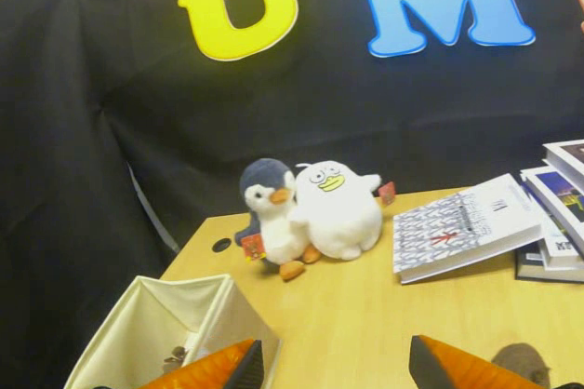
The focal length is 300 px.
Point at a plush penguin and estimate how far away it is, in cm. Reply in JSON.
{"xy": [267, 179], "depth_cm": 50.5}
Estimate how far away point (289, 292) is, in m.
0.53
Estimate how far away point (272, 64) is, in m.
0.58
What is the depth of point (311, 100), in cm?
62.2
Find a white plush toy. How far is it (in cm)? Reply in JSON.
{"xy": [338, 209], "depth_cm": 52.5}
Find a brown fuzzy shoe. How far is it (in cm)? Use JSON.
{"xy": [515, 358], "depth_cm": 26.0}
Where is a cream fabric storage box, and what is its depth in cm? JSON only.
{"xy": [192, 314], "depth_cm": 40.7}
